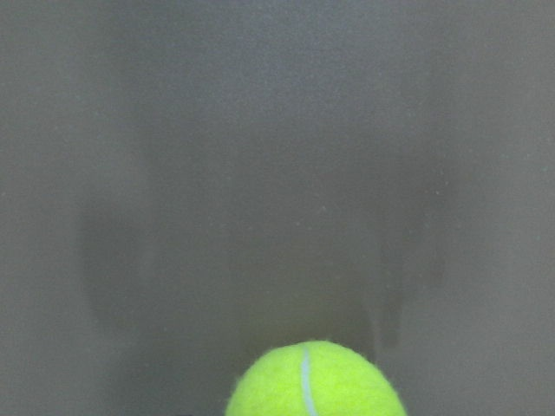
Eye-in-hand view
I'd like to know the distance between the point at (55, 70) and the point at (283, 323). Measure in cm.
15cm.
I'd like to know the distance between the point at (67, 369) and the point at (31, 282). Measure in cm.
4cm.
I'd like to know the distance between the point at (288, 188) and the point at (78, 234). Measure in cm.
10cm.
